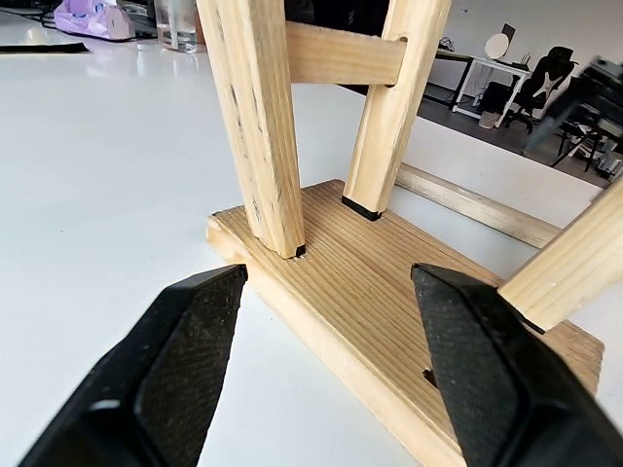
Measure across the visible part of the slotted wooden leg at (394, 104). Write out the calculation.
Real span: about 3.7 cm
Endpoints: (367, 97), (415, 111)
Span in the image = sqrt((415 - 367)^2 + (111 - 97)^2) = 50 px
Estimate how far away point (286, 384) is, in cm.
15.6
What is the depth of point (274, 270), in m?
0.18
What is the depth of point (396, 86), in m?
0.20
